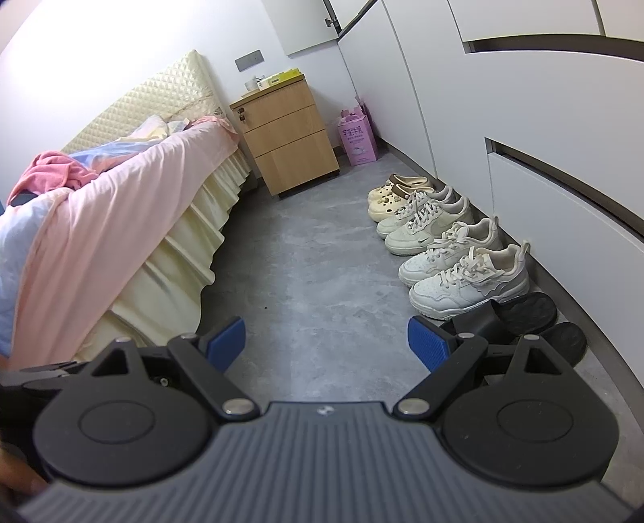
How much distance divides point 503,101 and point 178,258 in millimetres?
833

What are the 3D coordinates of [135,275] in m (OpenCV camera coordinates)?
(-0.417, 0.043, 0.546)

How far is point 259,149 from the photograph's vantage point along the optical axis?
4.731ft

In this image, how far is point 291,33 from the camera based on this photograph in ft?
5.101

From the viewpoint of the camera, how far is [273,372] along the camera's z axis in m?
0.645

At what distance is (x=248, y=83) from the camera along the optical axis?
168.7 cm

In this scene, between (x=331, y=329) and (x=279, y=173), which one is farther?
(x=279, y=173)

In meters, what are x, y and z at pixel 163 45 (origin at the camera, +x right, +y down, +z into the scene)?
(-1.160, -1.473, 1.453)

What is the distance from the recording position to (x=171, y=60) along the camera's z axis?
152.3 cm

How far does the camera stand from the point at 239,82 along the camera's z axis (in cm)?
169.5

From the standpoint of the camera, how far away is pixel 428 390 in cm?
6.2

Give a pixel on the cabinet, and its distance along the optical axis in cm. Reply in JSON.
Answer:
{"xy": [523, 120], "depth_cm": 38.9}

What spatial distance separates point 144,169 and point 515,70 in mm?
931

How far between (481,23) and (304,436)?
58.1cm

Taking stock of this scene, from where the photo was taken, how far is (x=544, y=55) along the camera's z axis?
0.259 meters

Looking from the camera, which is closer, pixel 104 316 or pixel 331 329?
pixel 104 316

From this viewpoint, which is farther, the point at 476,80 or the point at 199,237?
the point at 199,237

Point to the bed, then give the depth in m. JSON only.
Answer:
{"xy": [121, 209], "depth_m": 0.573}

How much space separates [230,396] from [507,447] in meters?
0.060
